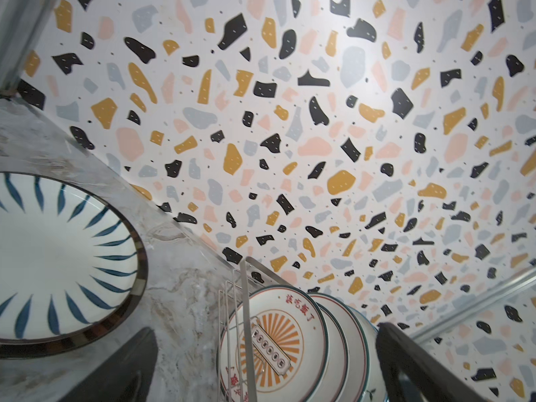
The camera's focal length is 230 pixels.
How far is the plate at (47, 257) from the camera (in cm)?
27.7
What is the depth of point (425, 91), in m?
0.454
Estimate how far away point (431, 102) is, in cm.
46.4
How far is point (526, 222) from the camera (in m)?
0.610
